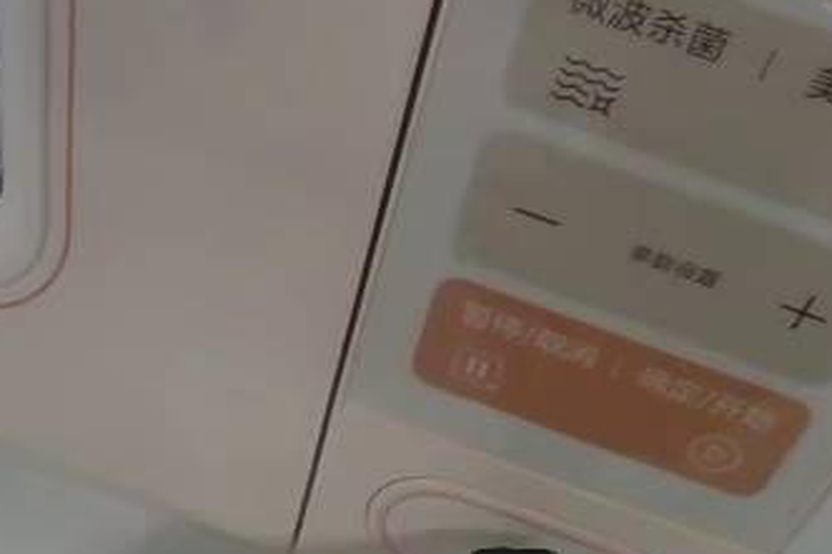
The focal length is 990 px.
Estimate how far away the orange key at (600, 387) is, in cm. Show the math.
True size ~ 5.9 cm
Endpoints: (424, 324), (787, 455)
Size in pixels = sqrt((787 - 424)**2 + (455 - 324)**2) = 386 px
Depth = focal length * true size / size in pixels = 990 * 5.9 / 386 = 15.1 cm
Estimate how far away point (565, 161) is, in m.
0.130
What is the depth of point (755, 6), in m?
0.113
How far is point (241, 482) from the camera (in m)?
0.188
